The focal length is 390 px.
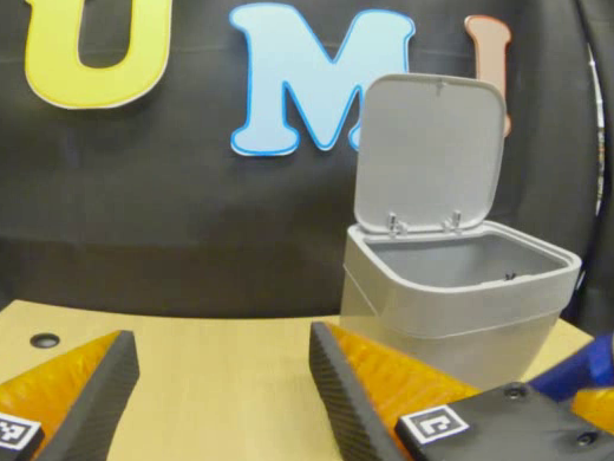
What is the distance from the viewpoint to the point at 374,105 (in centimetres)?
40.5

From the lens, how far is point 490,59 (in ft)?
2.23

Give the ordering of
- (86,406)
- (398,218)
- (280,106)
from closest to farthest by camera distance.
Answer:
(86,406) → (398,218) → (280,106)

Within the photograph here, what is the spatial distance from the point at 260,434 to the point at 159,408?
0.14m

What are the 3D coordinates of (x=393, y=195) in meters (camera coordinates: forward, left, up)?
(0.460, -0.108, 0.045)

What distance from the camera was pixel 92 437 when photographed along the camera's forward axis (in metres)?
0.08

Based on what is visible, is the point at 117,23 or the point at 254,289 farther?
the point at 254,289

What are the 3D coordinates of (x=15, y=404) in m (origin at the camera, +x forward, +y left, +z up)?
(0.073, 0.074, -0.062)

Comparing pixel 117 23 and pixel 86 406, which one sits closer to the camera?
pixel 86 406

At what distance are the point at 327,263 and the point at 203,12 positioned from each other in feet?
2.02

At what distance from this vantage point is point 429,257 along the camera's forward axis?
48.6cm

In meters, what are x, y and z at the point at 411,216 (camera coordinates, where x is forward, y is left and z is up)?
(0.477, -0.135, 0.015)

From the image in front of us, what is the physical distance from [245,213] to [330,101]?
29.0 centimetres

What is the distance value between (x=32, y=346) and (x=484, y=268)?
0.72 meters

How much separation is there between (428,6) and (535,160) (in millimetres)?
444

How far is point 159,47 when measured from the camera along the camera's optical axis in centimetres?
56.7

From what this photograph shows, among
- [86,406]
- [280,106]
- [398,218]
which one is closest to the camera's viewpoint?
[86,406]

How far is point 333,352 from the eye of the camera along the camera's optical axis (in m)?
0.13

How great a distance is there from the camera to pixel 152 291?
2.346ft

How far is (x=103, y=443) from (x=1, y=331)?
66.8 cm

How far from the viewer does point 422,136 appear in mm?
434

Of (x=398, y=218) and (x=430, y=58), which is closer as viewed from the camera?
(x=398, y=218)

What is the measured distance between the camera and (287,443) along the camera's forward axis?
408 millimetres
